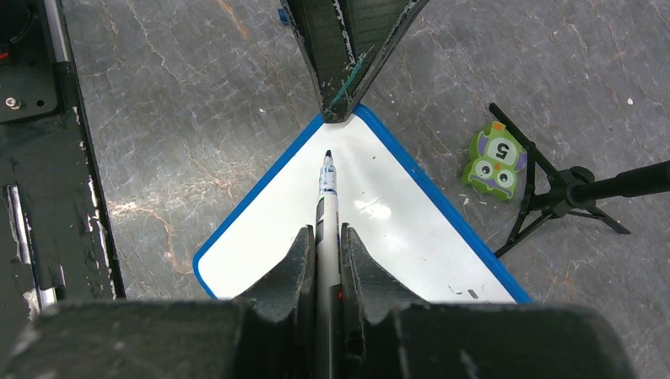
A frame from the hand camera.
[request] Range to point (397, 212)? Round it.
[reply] 0.20 metres
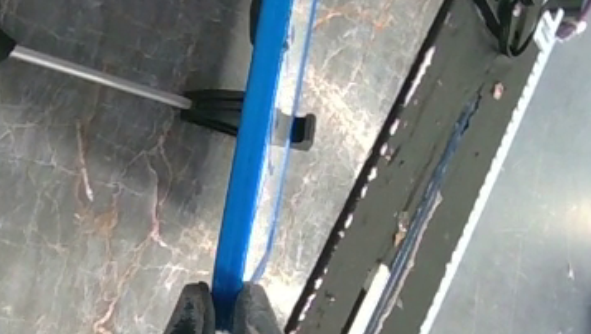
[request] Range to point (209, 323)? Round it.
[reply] 0.12 metres
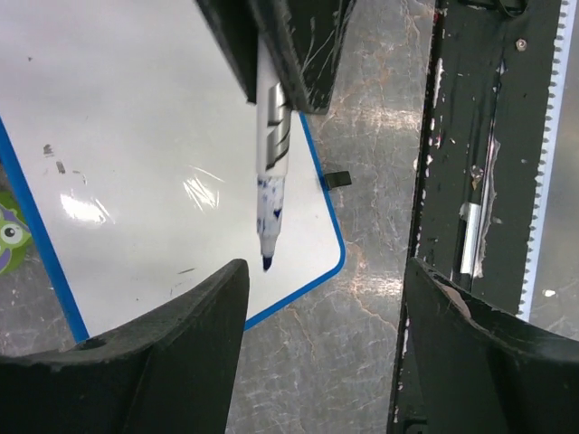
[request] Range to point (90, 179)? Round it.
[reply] 0.23 metres
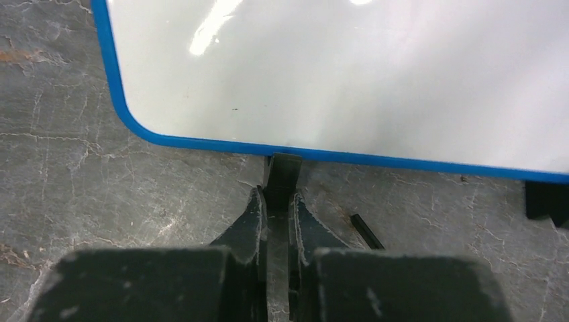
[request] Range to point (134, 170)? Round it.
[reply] 0.15 metres
